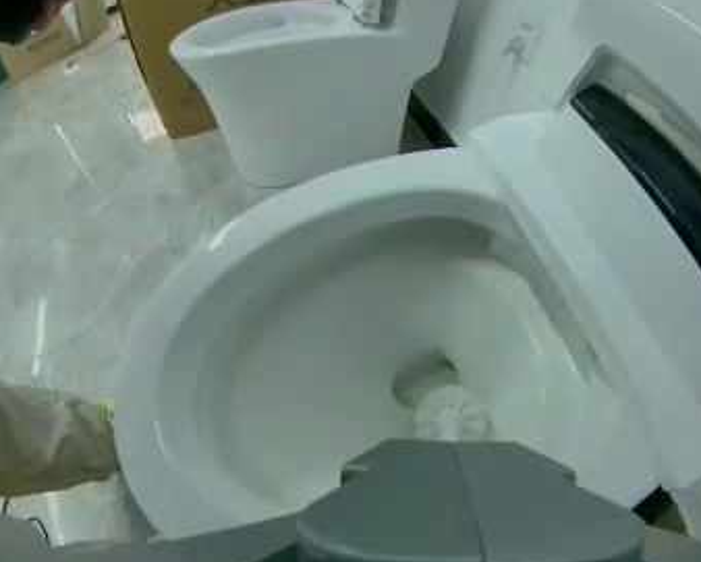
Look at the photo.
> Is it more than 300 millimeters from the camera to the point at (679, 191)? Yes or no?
No
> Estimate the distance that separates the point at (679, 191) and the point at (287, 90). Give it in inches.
Roughly 28.7 inches.
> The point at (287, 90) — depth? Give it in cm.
68.0 centimeters.
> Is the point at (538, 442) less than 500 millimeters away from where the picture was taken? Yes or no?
Yes
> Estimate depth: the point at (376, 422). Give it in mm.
It's about 406 millimeters away.
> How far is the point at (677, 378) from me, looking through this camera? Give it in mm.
146 millimeters.
